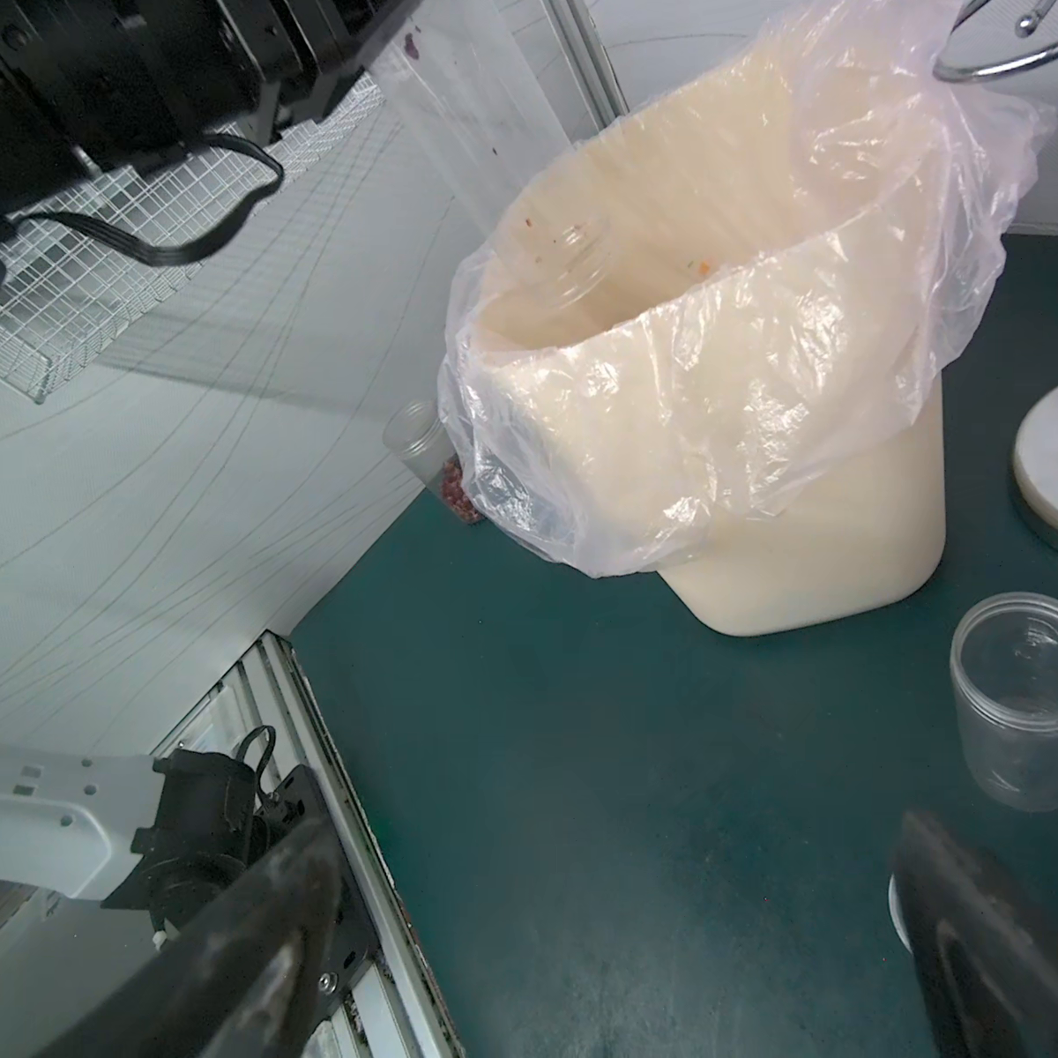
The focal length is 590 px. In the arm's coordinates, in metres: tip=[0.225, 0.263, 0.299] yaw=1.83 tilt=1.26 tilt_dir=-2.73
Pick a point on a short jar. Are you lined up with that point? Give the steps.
Short jar: pixel (1028, 706)
Going straight down, the gripper lands at: (871, 1033)
Error right in the picture: about 0.101 m
Error up in the picture: about 0.087 m
Picture right, in the arm's axes = (cos(yaw), sin(yaw)) = (cos(1.83), sin(1.83)) = (-0.256, 0.967)
Picture up, in the arm's axes = (-sin(yaw), cos(yaw)) = (-0.967, -0.256)
Move = error right * picture right + error up * picture up = 0.101 * (-0.256, 0.967) + 0.087 * (-0.967, -0.256) = (-0.110, 0.075) m
New position = tip + move = (0.225, 0.263) + (-0.110, 0.075) = (0.115, 0.338) m
Length of the move = sqrt((-0.110)^2 + 0.075^2) = 0.133 m
Lined up (within 0.02 m)? 0.133 >= 0.02, so no
